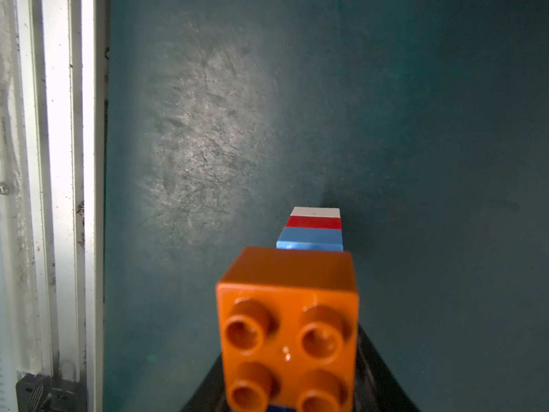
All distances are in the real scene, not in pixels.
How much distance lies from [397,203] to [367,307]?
101 millimetres

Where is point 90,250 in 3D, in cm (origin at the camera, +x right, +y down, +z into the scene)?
(-17.6, 4.0, 23.5)

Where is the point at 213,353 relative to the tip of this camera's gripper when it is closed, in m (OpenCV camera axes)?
(-0.072, 0.099, 0.161)

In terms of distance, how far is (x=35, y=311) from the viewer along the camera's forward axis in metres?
0.262

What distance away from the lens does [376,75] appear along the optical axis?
0.582 ft

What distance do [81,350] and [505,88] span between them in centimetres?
46.9

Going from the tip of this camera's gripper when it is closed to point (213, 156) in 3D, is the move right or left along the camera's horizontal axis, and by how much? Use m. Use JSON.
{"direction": "left", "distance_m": 0.059}

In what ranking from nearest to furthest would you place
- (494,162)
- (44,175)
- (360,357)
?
1. (360,357)
2. (494,162)
3. (44,175)

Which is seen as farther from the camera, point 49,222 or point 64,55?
point 49,222

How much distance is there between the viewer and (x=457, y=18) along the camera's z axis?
163 mm

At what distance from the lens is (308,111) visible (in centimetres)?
18.9

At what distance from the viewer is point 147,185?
21.8cm

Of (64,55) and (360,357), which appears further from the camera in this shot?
(64,55)

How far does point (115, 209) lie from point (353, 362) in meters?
0.241

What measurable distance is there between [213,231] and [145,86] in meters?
0.128

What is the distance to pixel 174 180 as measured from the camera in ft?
0.703

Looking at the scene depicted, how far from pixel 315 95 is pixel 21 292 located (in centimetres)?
34.5

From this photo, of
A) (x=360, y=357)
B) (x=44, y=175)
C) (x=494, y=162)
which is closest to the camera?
(x=360, y=357)

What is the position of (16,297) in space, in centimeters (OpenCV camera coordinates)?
(-26.3, 8.8, 25.5)

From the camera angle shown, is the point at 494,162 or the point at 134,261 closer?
the point at 494,162

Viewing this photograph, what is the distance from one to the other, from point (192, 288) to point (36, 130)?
0.625 ft

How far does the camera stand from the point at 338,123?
0.188 meters

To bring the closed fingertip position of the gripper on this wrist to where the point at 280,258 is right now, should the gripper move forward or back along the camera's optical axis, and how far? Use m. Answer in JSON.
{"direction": "back", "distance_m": 0.025}

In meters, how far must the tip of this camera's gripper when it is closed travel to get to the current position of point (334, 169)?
0.137

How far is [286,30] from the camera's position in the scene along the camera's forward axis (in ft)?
0.579

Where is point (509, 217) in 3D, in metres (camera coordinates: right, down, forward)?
(0.209, 0.010, 0.192)

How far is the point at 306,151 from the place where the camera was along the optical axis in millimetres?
196
